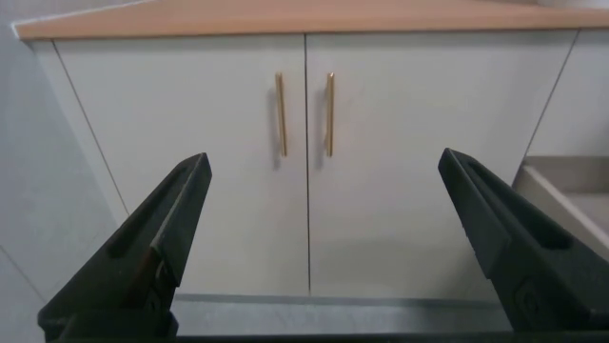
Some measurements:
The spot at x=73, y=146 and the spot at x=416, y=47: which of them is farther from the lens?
The spot at x=73, y=146.
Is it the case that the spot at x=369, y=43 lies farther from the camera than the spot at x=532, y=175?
No.
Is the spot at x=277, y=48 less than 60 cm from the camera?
Yes.
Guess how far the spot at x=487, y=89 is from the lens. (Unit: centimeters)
50.0 cm.
